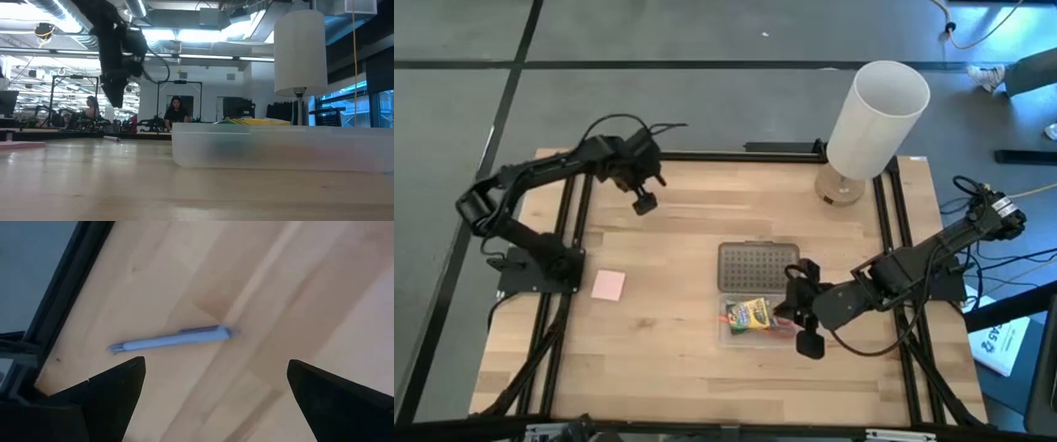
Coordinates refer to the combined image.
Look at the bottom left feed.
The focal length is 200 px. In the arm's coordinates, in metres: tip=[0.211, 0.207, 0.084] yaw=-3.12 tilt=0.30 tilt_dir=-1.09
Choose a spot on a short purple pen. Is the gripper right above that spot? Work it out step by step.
Short purple pen: at (172, 339)
Spot straight below the gripper: (221, 345)
Gap right in the image ≈ -0.050 m
Gap up in the image ≈ 0.005 m
Image right, in the arm's axes = (cos(yaw), sin(yaw)) = (cos(-3.12), sin(-3.12)) = (-1.000, -0.022)
Image up, in the arm's axes = (-sin(yaw), cos(yaw)) = (0.022, -1.000)
Move = gap right × image right + gap up × image up = -0.050 × (-1.000, -0.022) + 0.005 × (0.022, -1.000) = (0.050, -0.004) m
Goal = tip + move = (0.211, 0.207) + (0.050, -0.004) = (0.261, 0.203) m
Distance to move = √(0.050² + (-0.004)²) = 0.050 m
Lined up (within 0.02 m)? 0.050 ≥ 0.02, so no
